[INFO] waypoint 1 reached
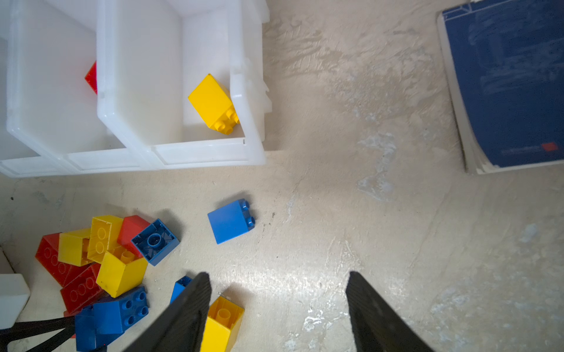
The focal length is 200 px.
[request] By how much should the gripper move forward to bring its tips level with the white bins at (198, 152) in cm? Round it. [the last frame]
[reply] 11
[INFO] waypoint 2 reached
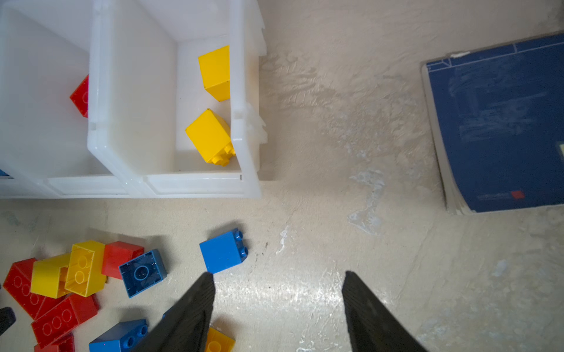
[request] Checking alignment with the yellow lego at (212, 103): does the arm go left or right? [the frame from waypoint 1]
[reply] left
